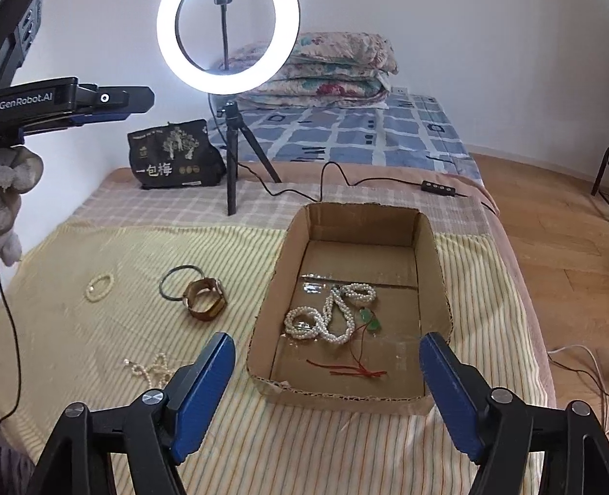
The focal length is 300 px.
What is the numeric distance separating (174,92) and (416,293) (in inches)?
41.88

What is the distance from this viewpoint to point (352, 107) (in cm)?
109.8

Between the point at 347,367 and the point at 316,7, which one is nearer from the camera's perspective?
the point at 347,367

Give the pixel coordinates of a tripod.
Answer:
(229, 24)

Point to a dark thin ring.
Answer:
[173,280]

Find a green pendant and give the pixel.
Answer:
(368, 320)

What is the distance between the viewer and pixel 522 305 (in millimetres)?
304

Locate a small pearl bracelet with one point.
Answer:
(99, 286)

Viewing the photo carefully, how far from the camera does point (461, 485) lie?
0.17 meters

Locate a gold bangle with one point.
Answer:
[205, 299]

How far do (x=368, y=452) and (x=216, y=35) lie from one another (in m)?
1.49

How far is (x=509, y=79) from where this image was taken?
1139 mm

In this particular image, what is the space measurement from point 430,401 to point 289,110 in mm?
1130

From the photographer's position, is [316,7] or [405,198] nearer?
[405,198]

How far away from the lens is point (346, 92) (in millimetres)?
1065

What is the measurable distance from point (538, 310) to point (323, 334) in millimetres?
740

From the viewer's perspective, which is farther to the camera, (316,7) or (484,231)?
(316,7)

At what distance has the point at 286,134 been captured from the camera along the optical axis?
2.840 feet

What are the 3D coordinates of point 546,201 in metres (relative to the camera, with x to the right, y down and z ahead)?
(1.148, -0.232, 1.073)

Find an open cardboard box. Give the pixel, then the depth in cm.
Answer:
(440,284), 28.0 cm

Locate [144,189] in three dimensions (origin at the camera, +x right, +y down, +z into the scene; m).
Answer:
(-0.391, -0.142, 0.648)

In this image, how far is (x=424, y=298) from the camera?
1.050ft

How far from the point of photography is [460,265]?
37.1cm
